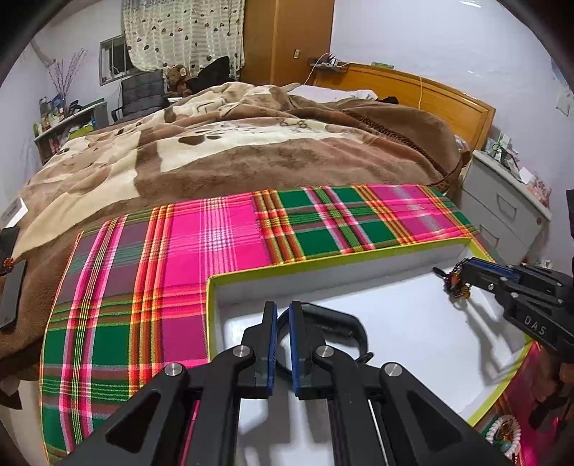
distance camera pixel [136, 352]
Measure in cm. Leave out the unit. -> 12.1
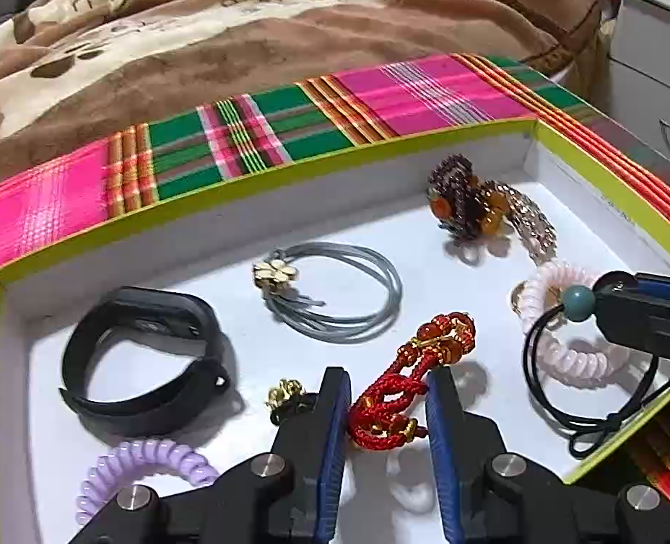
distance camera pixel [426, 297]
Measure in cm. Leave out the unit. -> 17.3
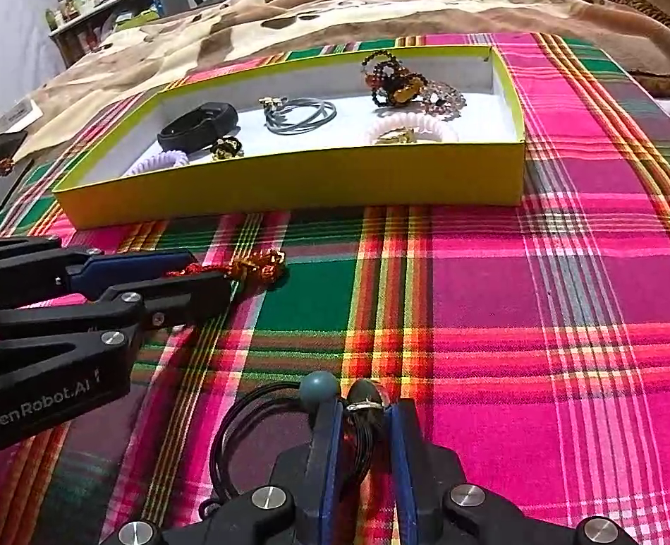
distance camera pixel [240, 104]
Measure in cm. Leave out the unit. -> 33.3
